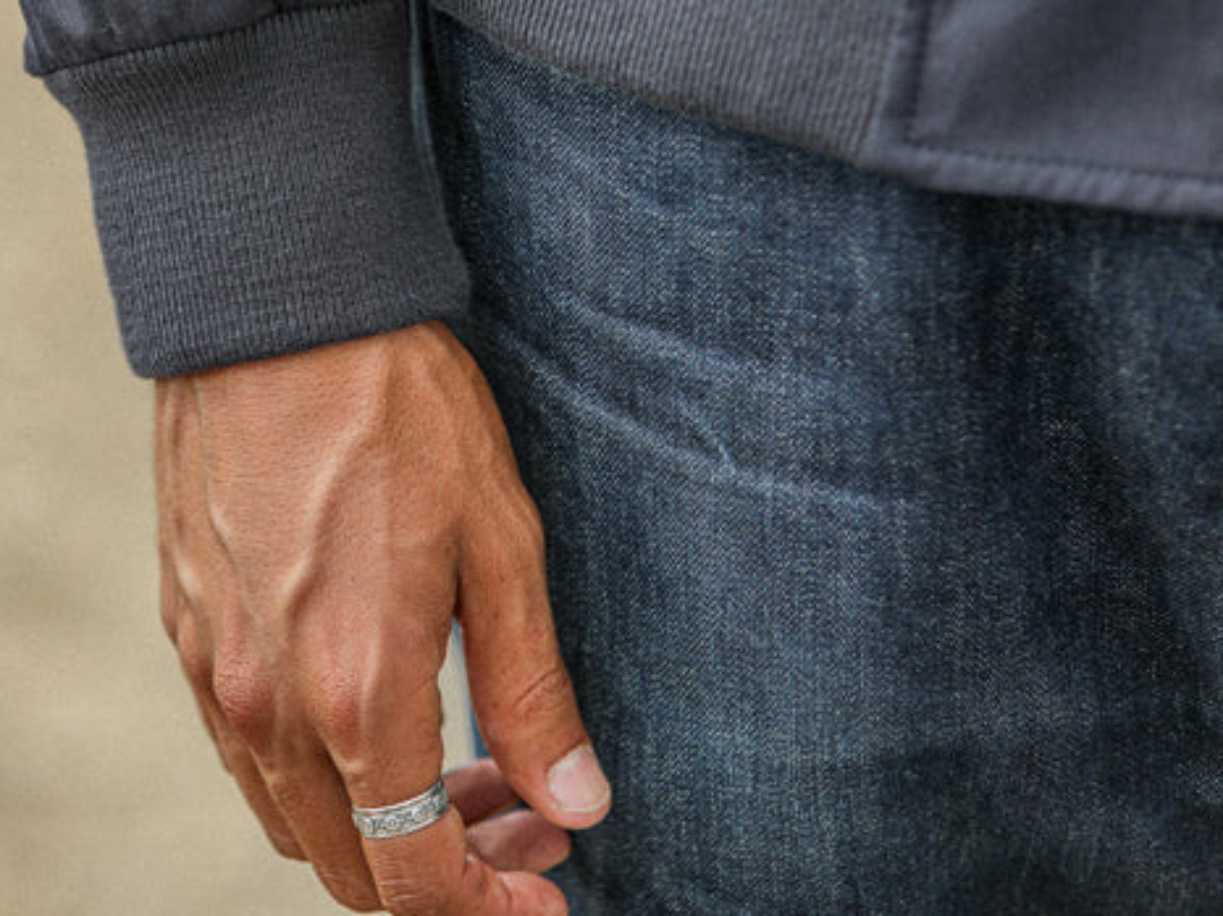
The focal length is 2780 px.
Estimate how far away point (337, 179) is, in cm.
71.8
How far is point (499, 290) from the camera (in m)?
0.759
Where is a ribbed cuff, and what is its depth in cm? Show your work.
Position in the image: (263, 190)
Edges: (90, 169), (436, 206)
Span in pixels = √((436 − 90)² + (206 − 169)²) = 348 px
Real span ≈ 9.0 cm
Distance from the camera = focal length × real span ÷ span in pixels = 2780 × 9.0 ÷ 348 = 71.9 cm
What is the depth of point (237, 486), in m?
0.722
